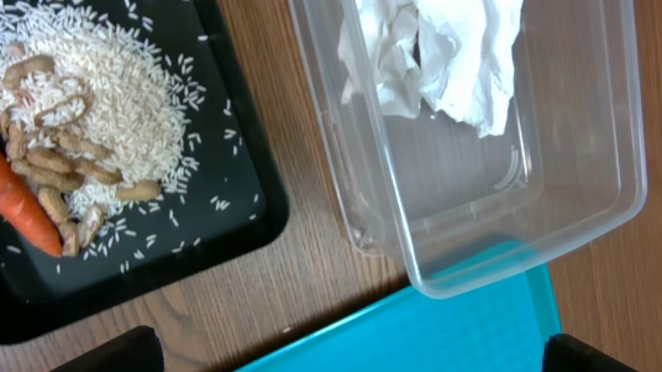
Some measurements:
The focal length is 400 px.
* **TCP line-up move for the teal tray @ <427, 362>:** right: 6.6 centimeters and down: 20.7 centimeters
* **the teal tray @ <427, 362> depth from viewpoint:** 35.5 centimeters
